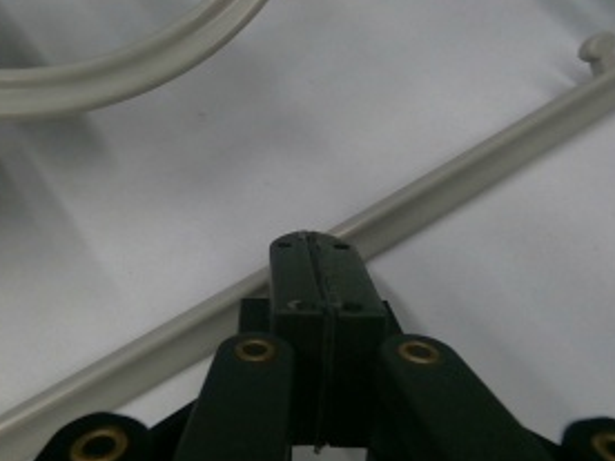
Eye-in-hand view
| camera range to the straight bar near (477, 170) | 14 cm |
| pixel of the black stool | not in frame |
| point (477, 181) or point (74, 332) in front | point (74, 332) |
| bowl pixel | not in this picture |
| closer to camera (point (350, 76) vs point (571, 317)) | point (571, 317) |
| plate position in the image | plate not found |
